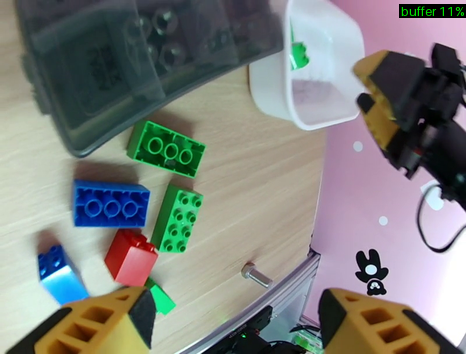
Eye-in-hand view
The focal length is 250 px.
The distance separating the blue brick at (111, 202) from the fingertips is 13 centimetres.
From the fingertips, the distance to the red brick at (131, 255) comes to 13 centimetres.
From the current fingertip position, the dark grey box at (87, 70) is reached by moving 8 centimetres left, 9 centimetres up and 6 centimetres forward.
